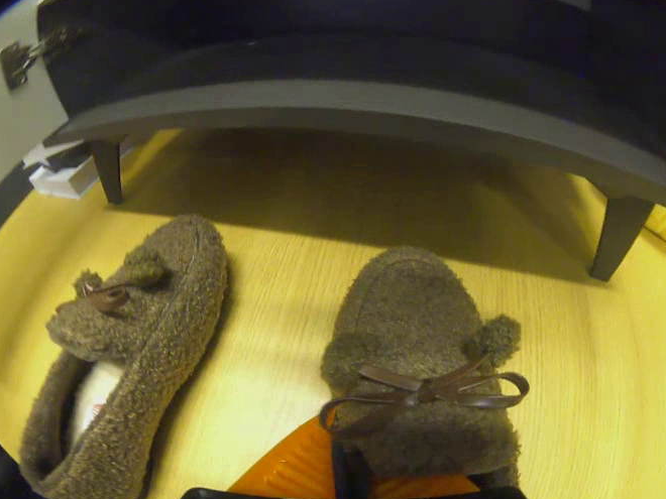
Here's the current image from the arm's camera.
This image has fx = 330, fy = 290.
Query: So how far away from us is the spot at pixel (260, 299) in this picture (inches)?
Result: 8.1 inches.
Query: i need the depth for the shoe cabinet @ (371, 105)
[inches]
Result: 5.4 inches.
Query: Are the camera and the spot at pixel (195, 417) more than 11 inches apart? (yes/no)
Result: No.
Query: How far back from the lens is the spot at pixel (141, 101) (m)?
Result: 0.192 metres.
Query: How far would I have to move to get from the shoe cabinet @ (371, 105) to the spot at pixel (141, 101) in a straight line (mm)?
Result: 182 millimetres.
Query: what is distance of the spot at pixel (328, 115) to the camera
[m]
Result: 0.142 metres.
